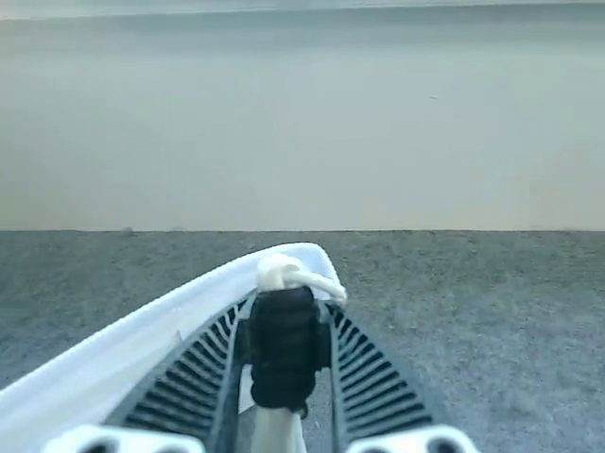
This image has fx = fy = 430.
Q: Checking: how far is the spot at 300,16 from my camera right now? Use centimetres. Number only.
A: 38.9
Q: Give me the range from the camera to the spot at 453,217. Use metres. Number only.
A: 0.499
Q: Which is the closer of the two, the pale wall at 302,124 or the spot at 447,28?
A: spot at 447,28
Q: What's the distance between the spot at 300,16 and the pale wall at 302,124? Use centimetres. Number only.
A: 10.2
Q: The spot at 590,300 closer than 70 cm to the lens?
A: yes
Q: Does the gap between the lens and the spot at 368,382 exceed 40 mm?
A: yes
